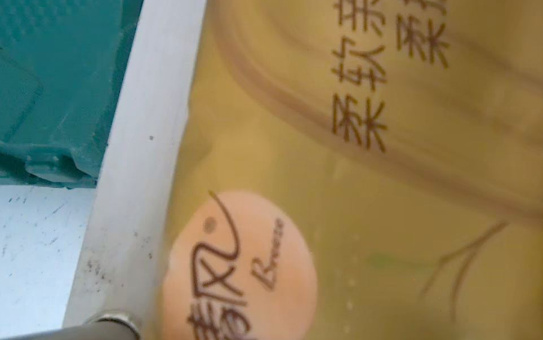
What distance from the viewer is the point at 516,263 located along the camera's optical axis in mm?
61

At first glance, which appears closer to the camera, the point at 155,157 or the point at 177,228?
the point at 177,228

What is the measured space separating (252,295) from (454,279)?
0.035 metres

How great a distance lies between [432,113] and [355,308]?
0.036 meters

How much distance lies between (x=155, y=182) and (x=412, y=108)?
112 millimetres

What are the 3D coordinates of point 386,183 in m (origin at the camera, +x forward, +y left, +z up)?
(0.065, -0.021, -0.002)

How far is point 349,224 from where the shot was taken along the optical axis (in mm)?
64

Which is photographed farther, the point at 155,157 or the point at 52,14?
the point at 52,14

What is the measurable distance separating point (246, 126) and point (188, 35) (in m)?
0.109

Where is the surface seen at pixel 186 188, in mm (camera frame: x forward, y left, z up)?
(74, 15, -4)

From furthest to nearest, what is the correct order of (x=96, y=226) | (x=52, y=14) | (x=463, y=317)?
(x=52, y=14), (x=96, y=226), (x=463, y=317)

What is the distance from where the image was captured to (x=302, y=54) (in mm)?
74

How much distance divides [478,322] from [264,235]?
39 mm

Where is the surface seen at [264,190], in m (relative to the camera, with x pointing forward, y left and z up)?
(0.068, 0.001, -0.004)

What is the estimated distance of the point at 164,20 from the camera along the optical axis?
0.561ft

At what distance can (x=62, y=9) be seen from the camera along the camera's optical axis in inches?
7.33

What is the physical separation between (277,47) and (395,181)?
34 millimetres

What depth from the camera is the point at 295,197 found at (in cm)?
6.7

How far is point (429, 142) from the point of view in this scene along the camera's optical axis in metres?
0.066

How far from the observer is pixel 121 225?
152mm

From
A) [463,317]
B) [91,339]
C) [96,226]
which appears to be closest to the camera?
[463,317]

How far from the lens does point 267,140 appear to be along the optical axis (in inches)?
2.80

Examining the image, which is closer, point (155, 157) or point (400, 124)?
point (400, 124)
